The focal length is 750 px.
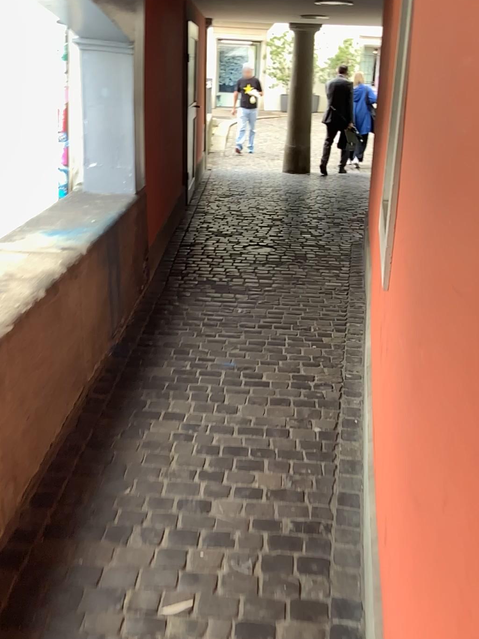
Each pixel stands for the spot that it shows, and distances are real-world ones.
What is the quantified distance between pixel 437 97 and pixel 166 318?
3.17 m

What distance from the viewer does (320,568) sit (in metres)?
2.14

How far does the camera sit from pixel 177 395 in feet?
10.7

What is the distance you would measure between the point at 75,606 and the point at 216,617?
1.20 ft

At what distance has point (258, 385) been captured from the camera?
134 inches

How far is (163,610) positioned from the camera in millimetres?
1963

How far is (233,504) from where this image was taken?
2447 millimetres

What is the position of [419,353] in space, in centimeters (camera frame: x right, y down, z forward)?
(31, 6, 129)

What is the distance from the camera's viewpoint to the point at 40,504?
240 centimetres

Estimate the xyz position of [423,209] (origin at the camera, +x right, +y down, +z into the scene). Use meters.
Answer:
(0.33, -0.20, 1.33)

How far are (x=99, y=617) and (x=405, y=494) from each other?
0.93m

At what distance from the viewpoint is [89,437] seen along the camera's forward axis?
287 cm

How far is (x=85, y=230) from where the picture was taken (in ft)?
11.3

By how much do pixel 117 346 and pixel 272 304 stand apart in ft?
3.66

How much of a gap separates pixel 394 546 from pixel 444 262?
2.28 ft

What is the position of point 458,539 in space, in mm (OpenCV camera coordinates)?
(299, 301, 1028)

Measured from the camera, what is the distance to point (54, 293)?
8.86ft

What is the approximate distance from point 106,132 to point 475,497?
3780 mm
